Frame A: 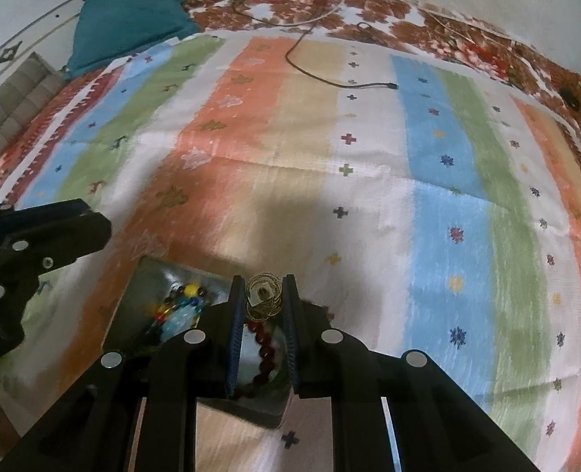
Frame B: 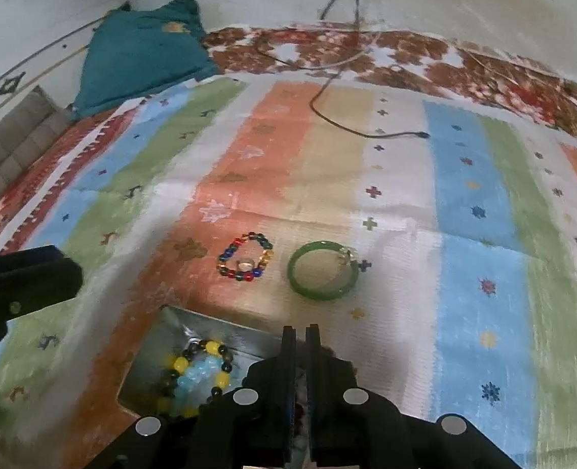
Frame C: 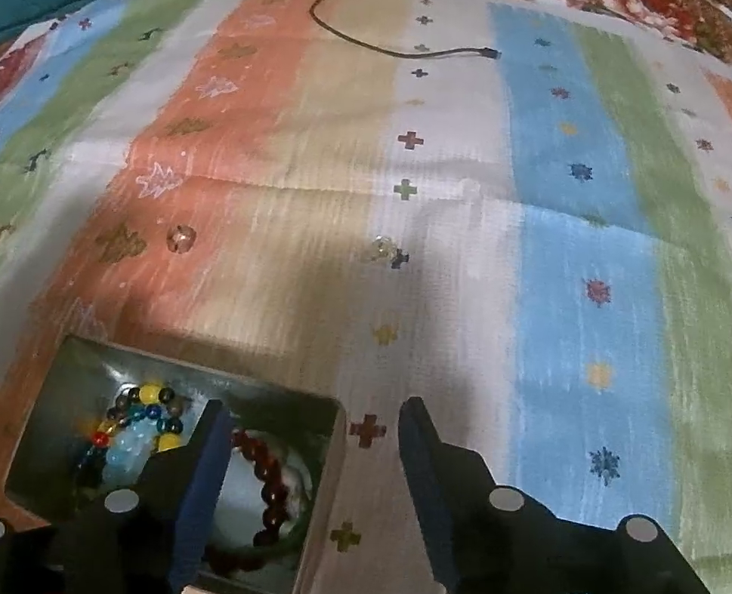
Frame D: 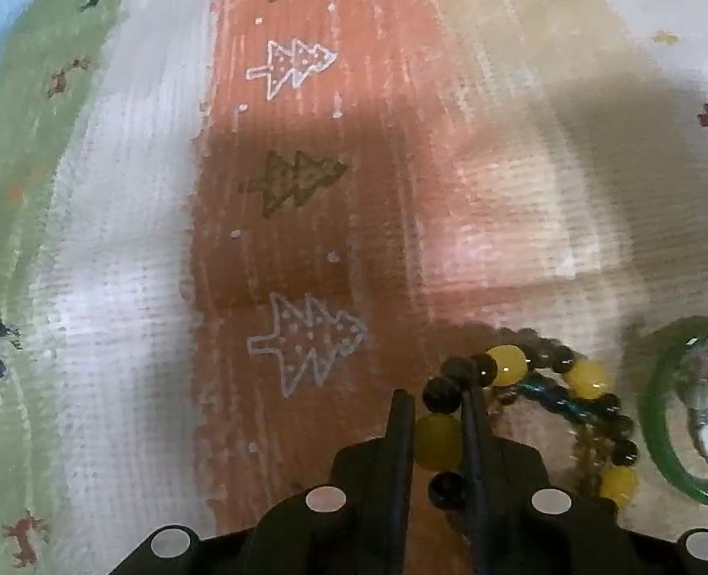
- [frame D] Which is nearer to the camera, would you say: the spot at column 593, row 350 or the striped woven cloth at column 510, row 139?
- Looking at the spot at column 593, row 350 and the striped woven cloth at column 510, row 139, the camera sits closer to the spot at column 593, row 350.
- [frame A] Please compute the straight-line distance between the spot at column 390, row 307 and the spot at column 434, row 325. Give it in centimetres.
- From the spot at column 390, row 307 to the spot at column 434, row 325 it is 5.1 cm.
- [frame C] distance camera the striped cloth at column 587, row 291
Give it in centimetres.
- The distance between the lens and the striped cloth at column 587, row 291 is 28.5 cm.
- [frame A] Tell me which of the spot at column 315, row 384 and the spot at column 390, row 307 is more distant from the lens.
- Between the spot at column 315, row 384 and the spot at column 390, row 307, the greater distance from the camera belongs to the spot at column 390, row 307.
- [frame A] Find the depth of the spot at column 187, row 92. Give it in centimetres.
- Along the camera's viewing axis, the spot at column 187, row 92 is 40.2 cm out.
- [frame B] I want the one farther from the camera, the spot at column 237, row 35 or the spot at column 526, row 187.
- Of the spot at column 237, row 35 and the spot at column 526, row 187, the one farther from the camera is the spot at column 237, row 35.
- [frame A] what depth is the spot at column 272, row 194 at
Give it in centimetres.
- As far as I can tell, the spot at column 272, row 194 is 30.1 cm from the camera.
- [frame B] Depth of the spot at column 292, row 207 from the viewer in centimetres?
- Measured from the camera, the spot at column 292, row 207 is 37.7 cm away.
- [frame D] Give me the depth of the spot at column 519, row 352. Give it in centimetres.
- Seen from the camera, the spot at column 519, row 352 lies at a depth of 14.0 cm.
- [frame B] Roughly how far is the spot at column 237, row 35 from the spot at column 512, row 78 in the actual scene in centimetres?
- The distance from the spot at column 237, row 35 to the spot at column 512, row 78 is 82.7 cm.
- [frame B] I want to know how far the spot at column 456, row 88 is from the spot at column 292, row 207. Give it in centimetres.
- The Euclidean distance from the spot at column 456, row 88 to the spot at column 292, row 207 measures 56.1 cm.
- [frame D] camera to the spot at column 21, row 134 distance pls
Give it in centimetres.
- Relative to the camera, the spot at column 21, row 134 sits at a depth of 22.9 cm.
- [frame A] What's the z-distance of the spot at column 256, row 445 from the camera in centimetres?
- The spot at column 256, row 445 is at a depth of 17.5 cm.
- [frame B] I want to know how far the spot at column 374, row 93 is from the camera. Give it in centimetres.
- Looking through the camera, the spot at column 374, row 93 is about 58.4 cm away.
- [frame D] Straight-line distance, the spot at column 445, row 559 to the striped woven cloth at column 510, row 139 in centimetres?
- Measured in 3D, the distance from the spot at column 445, row 559 to the striped woven cloth at column 510, row 139 is 15.7 cm.
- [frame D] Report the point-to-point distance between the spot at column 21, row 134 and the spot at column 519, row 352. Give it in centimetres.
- distance from the spot at column 21, row 134 to the spot at column 519, row 352 is roughly 27.6 cm
